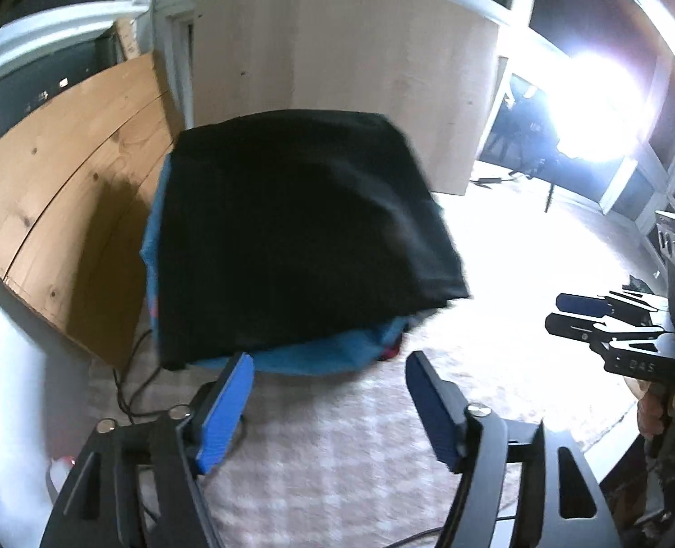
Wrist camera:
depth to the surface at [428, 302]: 6.7 inches
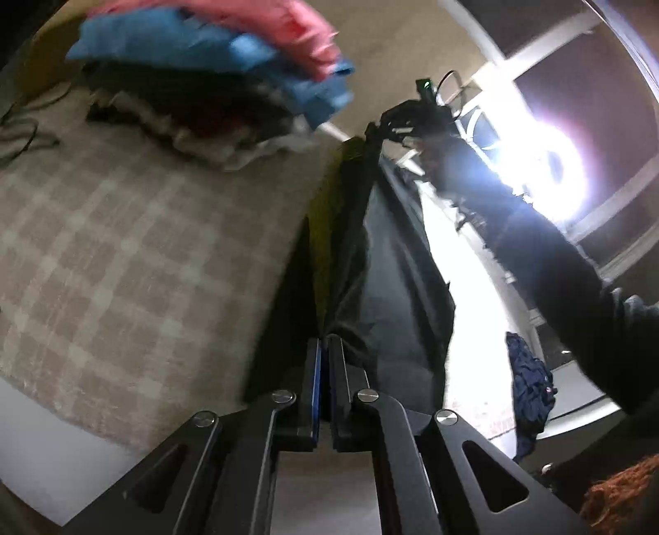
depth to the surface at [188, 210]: 6.7 inches
